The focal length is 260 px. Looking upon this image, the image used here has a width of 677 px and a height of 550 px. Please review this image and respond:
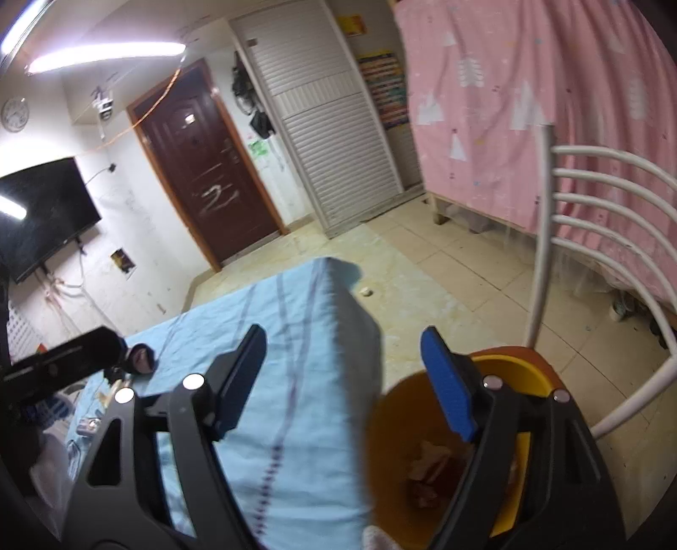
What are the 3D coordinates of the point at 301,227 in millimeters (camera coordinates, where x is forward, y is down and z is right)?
(2599, -394, -419)

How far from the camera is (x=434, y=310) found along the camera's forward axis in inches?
45.74

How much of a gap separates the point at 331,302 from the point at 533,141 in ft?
3.487

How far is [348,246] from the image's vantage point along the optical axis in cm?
193.9

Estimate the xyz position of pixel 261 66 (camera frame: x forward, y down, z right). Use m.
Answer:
(1.391, -1.433, -0.585)

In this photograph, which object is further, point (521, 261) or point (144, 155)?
point (144, 155)

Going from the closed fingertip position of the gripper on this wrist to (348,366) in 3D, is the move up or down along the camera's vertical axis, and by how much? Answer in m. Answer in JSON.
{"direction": "down", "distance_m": 0.047}

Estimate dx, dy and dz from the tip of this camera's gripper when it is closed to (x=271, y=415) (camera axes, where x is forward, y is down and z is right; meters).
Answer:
(0.048, 0.082, -0.058)

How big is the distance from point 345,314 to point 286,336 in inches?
2.71

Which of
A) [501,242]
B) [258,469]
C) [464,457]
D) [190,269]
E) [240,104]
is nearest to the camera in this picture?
[258,469]

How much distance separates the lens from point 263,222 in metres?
2.548

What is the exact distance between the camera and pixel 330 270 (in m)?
0.326

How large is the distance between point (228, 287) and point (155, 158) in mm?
1486

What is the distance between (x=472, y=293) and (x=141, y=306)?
211.6cm

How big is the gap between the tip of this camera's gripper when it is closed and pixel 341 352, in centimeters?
9.4

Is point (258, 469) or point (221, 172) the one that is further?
point (221, 172)

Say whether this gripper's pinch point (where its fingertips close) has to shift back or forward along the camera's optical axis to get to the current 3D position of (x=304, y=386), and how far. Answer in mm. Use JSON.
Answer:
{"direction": "forward", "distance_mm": 63}

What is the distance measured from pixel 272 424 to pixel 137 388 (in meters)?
0.263

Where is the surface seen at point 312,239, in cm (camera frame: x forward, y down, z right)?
(229.7, -24.4, -26.6)

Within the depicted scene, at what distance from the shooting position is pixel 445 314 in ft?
3.674

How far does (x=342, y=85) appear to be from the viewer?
1625mm

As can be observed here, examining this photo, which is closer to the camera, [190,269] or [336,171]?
[336,171]

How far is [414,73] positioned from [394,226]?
1.119 metres

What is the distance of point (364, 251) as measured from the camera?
1.803 metres

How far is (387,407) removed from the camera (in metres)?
0.272

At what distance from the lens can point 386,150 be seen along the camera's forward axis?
6.430 ft

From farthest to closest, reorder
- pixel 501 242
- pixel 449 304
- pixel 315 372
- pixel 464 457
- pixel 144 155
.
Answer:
pixel 144 155 → pixel 501 242 → pixel 449 304 → pixel 464 457 → pixel 315 372
